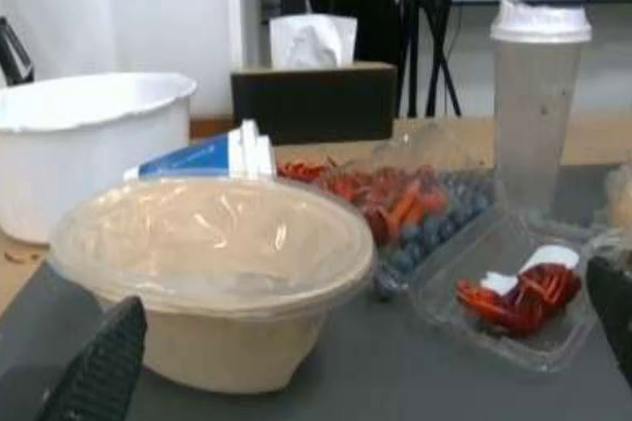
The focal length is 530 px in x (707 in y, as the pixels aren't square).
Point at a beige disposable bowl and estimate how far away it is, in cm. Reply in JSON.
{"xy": [237, 266], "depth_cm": 37.3}
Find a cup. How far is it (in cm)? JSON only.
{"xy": [538, 39], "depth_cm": 46.9}
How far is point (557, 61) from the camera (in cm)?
47.5
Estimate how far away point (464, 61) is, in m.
2.873
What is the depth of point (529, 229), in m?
0.492
